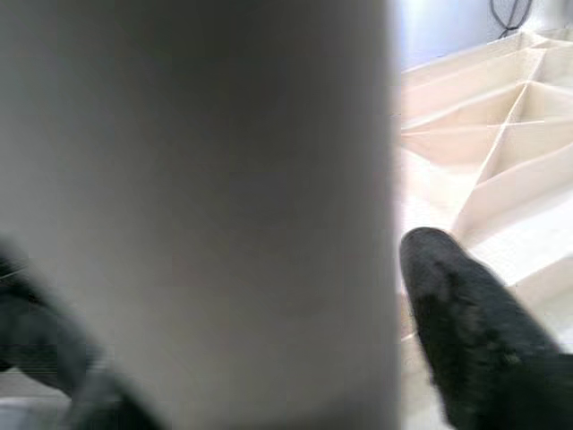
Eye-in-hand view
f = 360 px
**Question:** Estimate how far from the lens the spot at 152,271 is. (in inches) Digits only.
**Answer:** 1.8

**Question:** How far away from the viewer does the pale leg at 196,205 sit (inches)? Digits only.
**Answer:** 1.7

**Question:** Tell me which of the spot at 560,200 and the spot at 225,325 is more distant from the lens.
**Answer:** spot at 560,200

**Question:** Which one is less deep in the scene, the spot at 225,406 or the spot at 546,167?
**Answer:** spot at 225,406

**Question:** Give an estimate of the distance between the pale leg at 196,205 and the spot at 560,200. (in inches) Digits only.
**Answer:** 11.6

